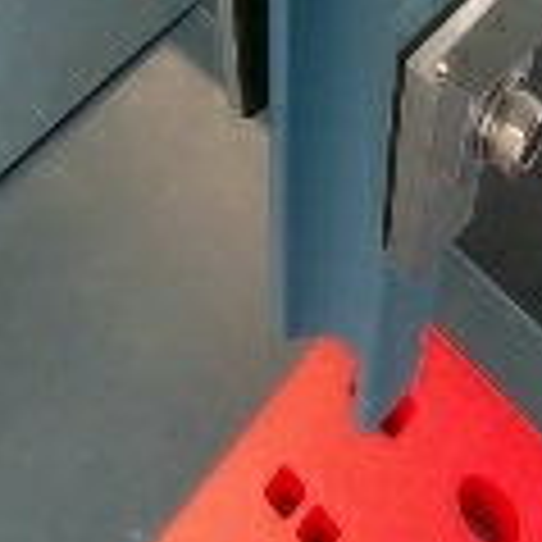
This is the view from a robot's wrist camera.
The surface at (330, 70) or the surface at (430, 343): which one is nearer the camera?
The surface at (330, 70)
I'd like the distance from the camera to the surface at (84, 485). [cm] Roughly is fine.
45 centimetres
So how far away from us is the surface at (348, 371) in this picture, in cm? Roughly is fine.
42 centimetres
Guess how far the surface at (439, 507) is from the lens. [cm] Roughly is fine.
38 centimetres
